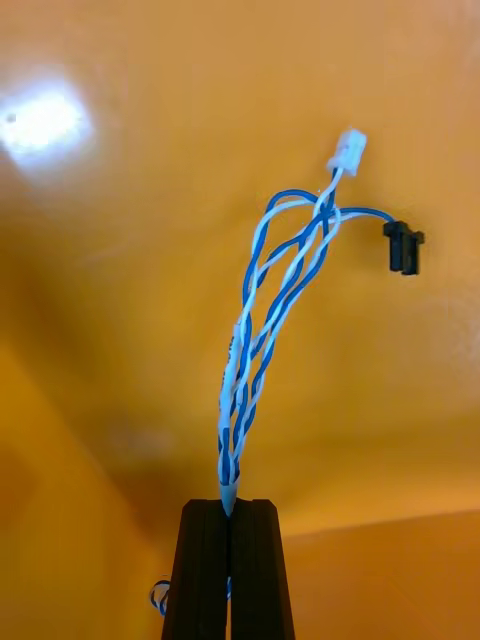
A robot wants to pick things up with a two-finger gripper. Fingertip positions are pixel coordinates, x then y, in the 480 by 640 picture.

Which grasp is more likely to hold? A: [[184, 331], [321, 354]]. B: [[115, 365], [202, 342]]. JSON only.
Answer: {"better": "A", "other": "misses"}

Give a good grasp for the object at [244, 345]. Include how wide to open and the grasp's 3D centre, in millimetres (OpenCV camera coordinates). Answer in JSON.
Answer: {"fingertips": [[199, 353], [315, 348]], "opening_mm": 34, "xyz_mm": [7, 9, 116]}

